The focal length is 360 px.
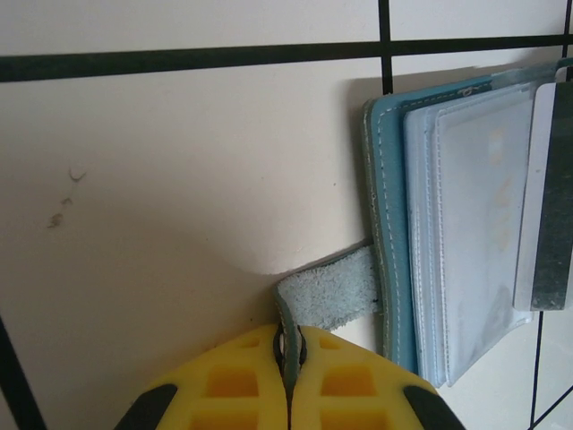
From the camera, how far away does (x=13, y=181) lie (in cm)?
6.0

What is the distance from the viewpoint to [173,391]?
6.1cm

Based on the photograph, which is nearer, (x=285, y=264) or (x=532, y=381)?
(x=285, y=264)

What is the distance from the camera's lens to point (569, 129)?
12.1 cm

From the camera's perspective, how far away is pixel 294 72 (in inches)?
3.26

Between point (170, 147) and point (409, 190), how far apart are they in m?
0.063

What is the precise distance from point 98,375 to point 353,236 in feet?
0.233

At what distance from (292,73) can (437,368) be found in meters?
0.104

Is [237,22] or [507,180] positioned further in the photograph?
[507,180]

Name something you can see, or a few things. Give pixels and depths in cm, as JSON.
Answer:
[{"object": "card holder", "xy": [394, 225], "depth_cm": 9.7}]

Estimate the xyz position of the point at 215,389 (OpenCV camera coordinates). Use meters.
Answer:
(-0.014, 0.034, 0.069)

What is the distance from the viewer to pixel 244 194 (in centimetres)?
8.2

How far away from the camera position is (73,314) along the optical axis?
0.225 feet

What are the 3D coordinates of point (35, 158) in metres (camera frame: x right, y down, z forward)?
(-0.043, -0.010, 0.061)

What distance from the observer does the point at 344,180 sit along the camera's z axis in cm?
9.7

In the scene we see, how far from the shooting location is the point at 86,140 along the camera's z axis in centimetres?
6.4

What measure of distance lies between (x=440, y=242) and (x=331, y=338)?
1.82 inches

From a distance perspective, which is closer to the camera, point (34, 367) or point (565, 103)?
point (34, 367)
